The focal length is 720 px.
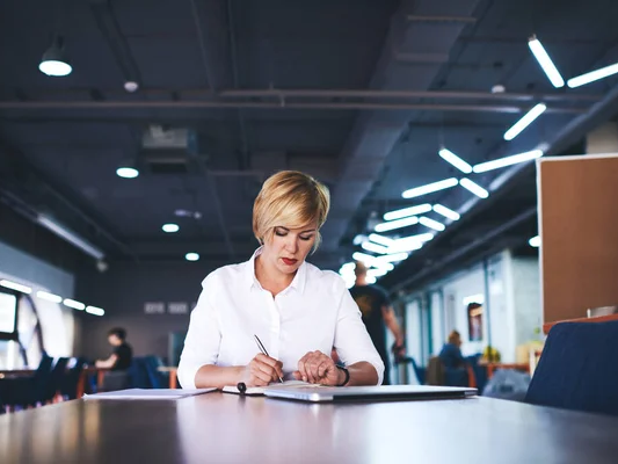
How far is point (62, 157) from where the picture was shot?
10.5m

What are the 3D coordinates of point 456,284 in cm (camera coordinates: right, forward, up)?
(403, 1963, -144)

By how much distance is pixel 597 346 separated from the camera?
1500 mm

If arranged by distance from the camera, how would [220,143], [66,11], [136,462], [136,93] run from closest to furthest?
[136,462], [66,11], [136,93], [220,143]

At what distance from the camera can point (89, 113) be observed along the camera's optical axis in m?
8.75

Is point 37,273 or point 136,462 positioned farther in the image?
point 37,273

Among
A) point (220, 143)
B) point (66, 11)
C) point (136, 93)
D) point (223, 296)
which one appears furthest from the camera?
point (220, 143)

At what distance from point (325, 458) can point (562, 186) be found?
2494mm

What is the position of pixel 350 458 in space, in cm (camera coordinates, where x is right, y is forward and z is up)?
(4, 65, -21)

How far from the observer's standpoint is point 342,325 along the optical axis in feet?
7.36

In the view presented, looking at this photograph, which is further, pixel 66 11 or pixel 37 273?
pixel 37 273

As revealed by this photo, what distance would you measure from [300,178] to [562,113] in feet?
22.3

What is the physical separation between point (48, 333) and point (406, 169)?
8584 millimetres

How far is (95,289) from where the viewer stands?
58.3 feet

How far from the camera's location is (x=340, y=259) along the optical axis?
1841 centimetres

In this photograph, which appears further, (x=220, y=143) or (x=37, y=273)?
(x=37, y=273)

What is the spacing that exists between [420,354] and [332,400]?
23.3m

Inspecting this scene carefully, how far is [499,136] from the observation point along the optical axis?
972cm

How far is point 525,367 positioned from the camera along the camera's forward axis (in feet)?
36.3

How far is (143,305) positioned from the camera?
702 inches

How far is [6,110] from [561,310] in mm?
7576

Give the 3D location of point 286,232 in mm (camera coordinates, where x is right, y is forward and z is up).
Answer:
(-66, 2136, -2)

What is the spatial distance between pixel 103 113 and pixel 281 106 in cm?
252
